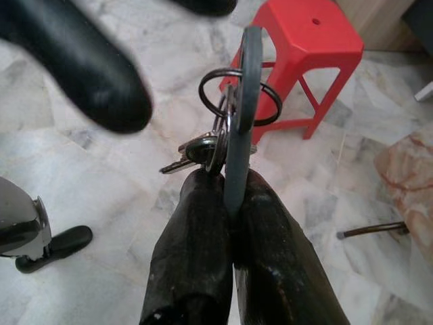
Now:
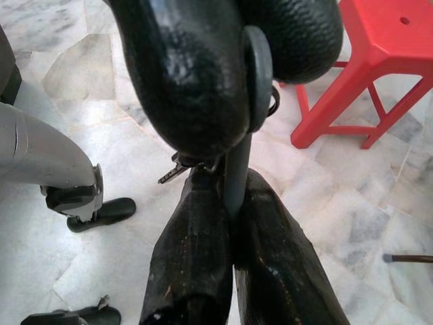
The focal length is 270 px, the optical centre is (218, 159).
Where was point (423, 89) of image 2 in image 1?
[343, 79]
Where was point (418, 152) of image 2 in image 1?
[352, 134]
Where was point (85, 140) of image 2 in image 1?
[26, 173]
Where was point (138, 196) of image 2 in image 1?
[93, 222]
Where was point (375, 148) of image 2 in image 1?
[316, 137]
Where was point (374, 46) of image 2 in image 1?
[294, 46]
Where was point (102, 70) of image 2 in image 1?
[35, 97]
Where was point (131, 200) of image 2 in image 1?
[86, 227]
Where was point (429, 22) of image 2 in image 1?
[336, 22]
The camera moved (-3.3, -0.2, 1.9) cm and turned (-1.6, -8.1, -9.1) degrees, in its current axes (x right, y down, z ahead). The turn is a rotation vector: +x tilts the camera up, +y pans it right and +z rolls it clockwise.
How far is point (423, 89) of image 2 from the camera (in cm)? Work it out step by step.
Same point in image 1: (343, 79)
Lens distortion: small
With the camera's turn undone = (343, 79) rotated by (1.6, 8.1, 9.1) degrees = (407, 90)
Parallax in x = 407 − 423 = -16 px
Pixels from centre = 407 − 218 = 189 px
Depth = (focal length × move right − pixels from centre × move ahead) / parallax = (270 × (-3.3) − 189 × 1.9) / (-16) = (-891 − 359.1) / (-16) = -1250.1 / (-16) = 78.1 cm
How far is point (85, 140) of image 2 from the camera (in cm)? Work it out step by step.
Same point in image 1: (26, 173)
Lens distortion: small
With the camera's turn undone = (26, 173) rotated by (1.6, 8.1, 9.1) degrees = (79, 139)
Parallax in x = 79 − 85 = -6 px, too small to triangulate
Depth ≈ 88.1 cm
